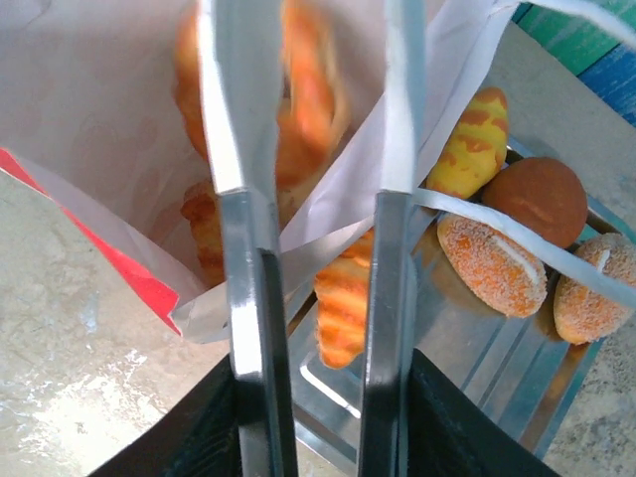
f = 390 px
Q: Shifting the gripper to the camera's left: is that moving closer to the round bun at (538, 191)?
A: no
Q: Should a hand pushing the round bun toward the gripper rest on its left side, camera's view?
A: no
